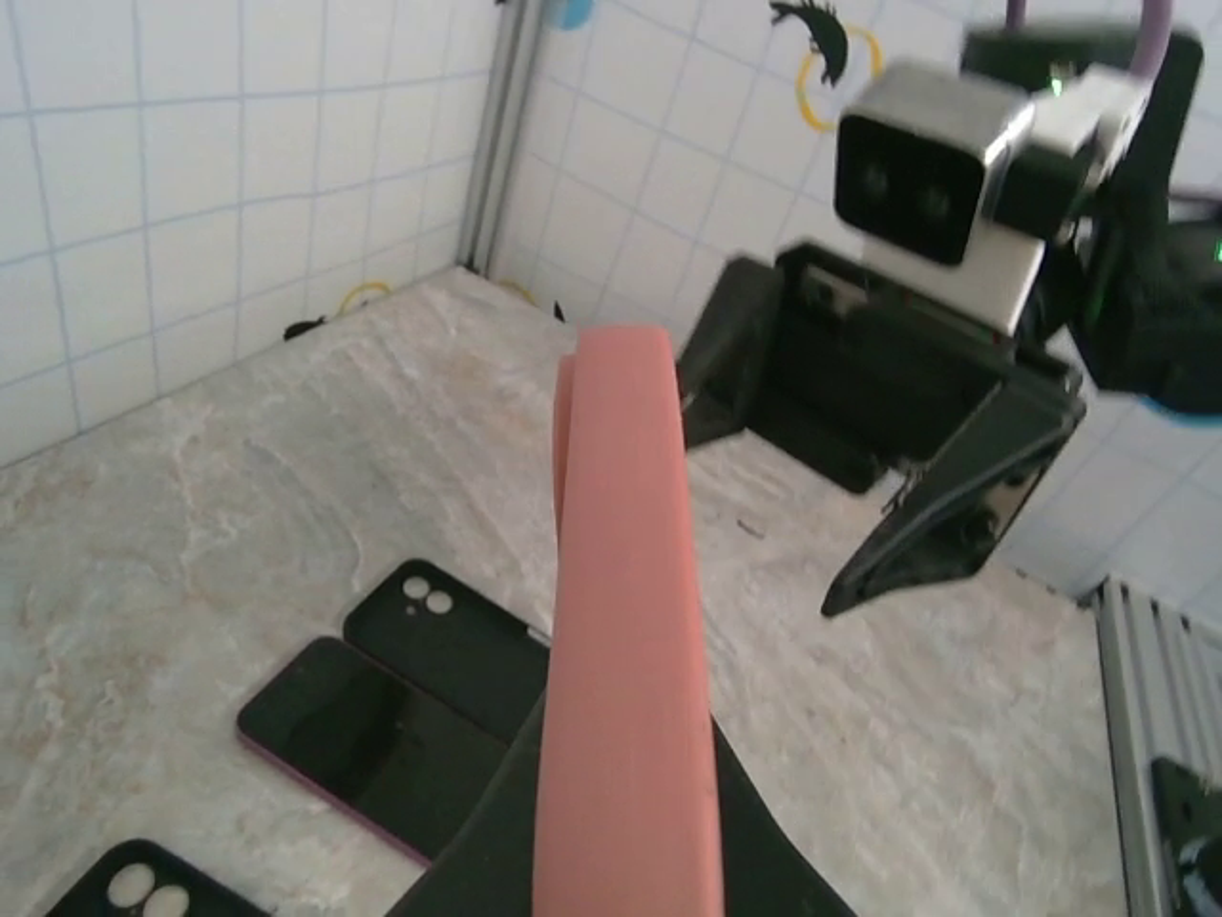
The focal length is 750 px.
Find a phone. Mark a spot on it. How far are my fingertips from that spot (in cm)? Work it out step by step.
Where the fingertips would meet: pixel (619, 719), depth ≈ 9.6 cm
Phone: pixel (384, 749), depth ≈ 38.0 cm
Ahead = object depth − fingertip depth = 38.0 − 9.6 = 28.4 cm
Right of the fingertips ≈ -11.6 cm
Down from the fingertips ≈ 11.4 cm
Straight-line distance = √(ahead² + right² + down²) = √(28.4² + (-11.6)² + 11.4²) = 32.7 cm
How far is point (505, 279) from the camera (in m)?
0.860
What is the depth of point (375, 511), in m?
0.507
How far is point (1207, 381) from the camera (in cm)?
25.6
